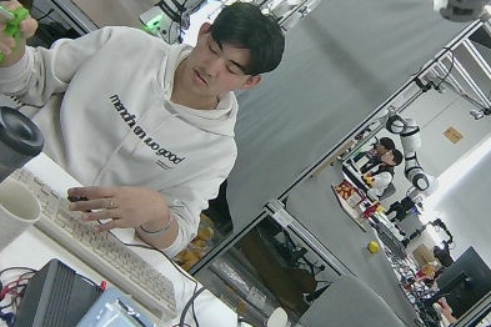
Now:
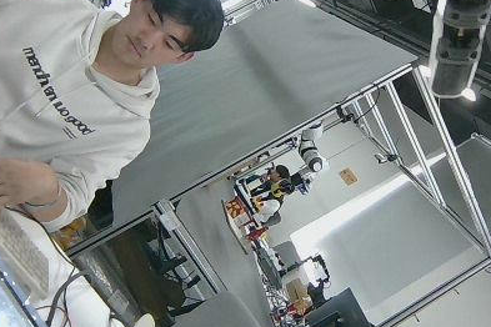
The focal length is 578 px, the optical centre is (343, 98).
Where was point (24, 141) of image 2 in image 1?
[127, 181]
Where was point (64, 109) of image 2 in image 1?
[154, 143]
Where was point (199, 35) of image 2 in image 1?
[257, 56]
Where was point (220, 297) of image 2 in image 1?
[341, 281]
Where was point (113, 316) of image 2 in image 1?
[242, 319]
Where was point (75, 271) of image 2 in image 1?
[199, 286]
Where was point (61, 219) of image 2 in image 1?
[177, 243]
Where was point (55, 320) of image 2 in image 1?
out of view
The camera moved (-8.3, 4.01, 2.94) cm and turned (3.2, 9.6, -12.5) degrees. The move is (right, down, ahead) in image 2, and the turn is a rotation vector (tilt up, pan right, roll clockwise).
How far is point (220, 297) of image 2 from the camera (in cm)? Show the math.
Same point in image 1: (341, 281)
Lens distortion: small
Corrected for the turn = (341, 281) rotated by (-3.2, -9.6, 12.5) degrees = (198, 305)
Disparity in x = 198 - 220 = -22 px
Pixels from centre = 198 - 343 = -145 px
Depth = (focal length * move right - pixels from centre * move ahead) / disparity = (578 * (-8.3) - (-145) * 2.94) / (-22) = (-4797.4 - (-426.3)) / (-22) = -4371.1 / (-22) = 198.7 cm
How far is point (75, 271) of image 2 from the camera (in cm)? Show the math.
Same point in image 1: (199, 286)
Lens distortion: small
Corrected for the turn = (199, 286) rotated by (-3.2, -9.6, 12.5) degrees = (42, 286)
Disparity in x = 42 - 75 = -33 px
Pixels from centre = 42 - 343 = -301 px
Depth = (focal length * move right - pixels from centre * move ahead) / disparity = (578 * (-8.3) - (-301) * 2.94) / (-33) = (-4797.4 - (-884.94)) / (-33) = -3912.46 / (-33) = 118.6 cm
